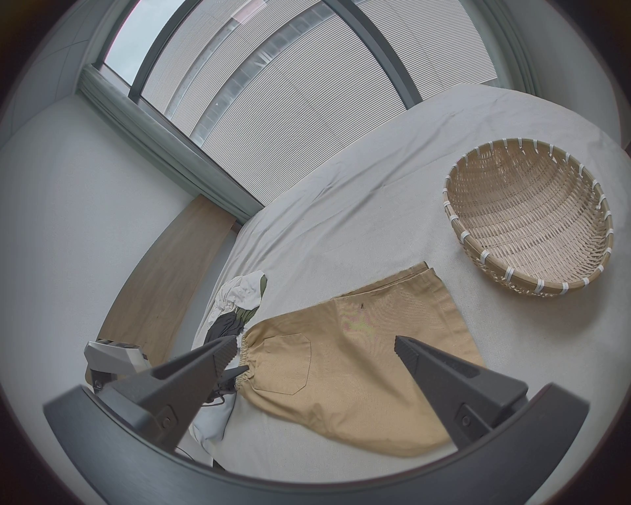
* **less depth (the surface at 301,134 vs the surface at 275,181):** the surface at 301,134
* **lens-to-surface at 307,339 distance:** 31.1cm
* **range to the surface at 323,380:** 24.1cm
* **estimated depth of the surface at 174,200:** 105.8cm
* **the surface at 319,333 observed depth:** 30.1cm
